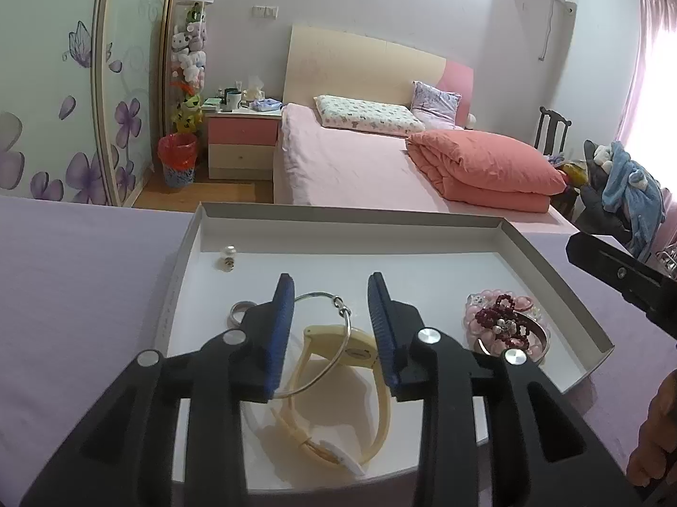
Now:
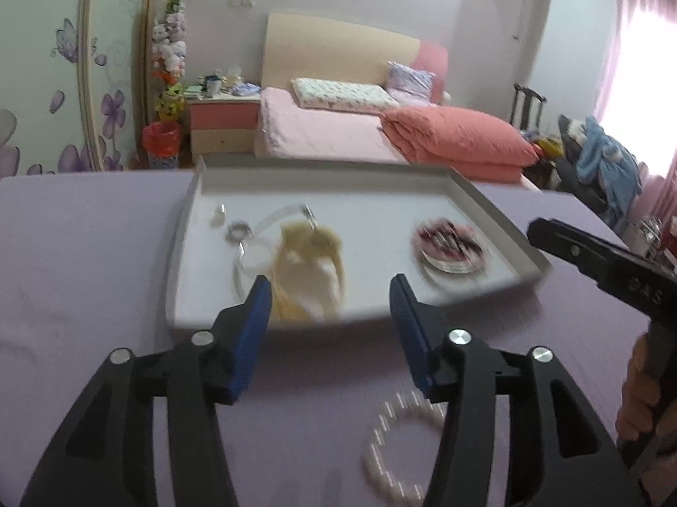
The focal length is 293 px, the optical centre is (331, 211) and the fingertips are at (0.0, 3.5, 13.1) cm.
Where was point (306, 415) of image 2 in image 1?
out of view
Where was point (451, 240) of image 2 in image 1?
[509, 322]
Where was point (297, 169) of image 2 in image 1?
[316, 220]
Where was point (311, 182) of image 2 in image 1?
[334, 233]
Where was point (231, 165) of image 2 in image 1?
[236, 215]
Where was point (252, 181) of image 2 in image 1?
[261, 231]
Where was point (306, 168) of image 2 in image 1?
[327, 219]
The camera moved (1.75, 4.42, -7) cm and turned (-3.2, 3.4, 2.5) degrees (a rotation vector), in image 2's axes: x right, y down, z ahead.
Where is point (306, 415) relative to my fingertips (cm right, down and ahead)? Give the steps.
Match in image 1: out of view, so can't triangulate
Estimated depth ~ 13.3 cm
Right of the camera ~ -1.4 cm
Down from the camera ~ 11.3 cm
From the fingertips = (right, down, depth) - fingertips = (-1.4, 11.3, 13.3) - (0.0, 3.5, 13.1) = (-1.4, 7.8, 0.2) cm
If I closed now, would that point be between the fingertips? no
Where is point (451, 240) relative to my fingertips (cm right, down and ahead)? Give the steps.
Match in image 1: (509, 322)
Lens distortion: too large to triangulate
Estimated depth ~ 26.3 cm
Right of the camera ~ 11.4 cm
Down from the camera ~ 2.8 cm
From the fingertips = (right, down, depth) - fingertips = (11.4, 2.8, 26.3) - (0.0, 3.5, 13.1) = (11.4, -0.7, 13.2) cm
If I closed now, would that point be between the fingertips? no
